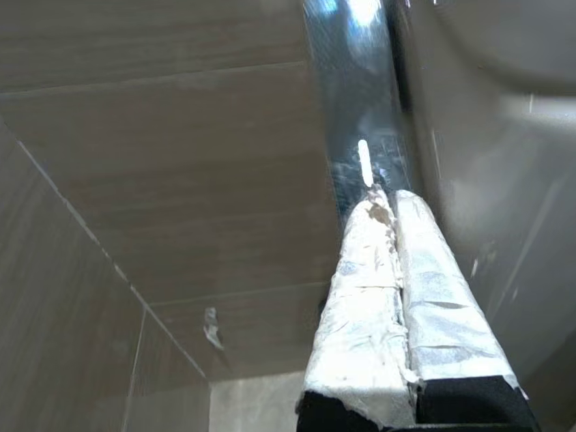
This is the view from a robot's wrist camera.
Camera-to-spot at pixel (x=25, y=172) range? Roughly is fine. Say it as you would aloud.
Forty-one centimetres
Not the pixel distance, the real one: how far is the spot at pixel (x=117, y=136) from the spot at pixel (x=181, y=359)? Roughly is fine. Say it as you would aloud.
Forty-two centimetres
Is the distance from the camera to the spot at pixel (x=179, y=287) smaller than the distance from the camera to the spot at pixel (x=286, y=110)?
No
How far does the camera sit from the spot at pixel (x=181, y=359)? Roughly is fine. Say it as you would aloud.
Seventy-one centimetres
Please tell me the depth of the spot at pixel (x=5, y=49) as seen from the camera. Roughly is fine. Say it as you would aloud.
Thirty-four centimetres
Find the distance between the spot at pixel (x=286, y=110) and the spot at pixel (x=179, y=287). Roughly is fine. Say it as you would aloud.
Twenty-nine centimetres
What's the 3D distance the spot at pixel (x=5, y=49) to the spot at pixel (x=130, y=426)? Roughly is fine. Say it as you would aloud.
Forty-four centimetres
